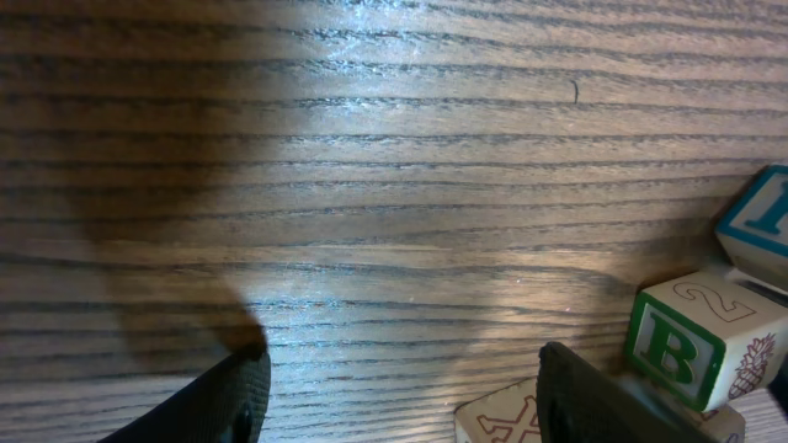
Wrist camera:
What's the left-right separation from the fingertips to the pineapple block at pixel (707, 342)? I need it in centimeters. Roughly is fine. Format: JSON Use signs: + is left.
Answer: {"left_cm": -9}
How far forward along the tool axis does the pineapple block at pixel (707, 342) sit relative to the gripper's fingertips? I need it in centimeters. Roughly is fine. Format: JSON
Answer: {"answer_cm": 2}
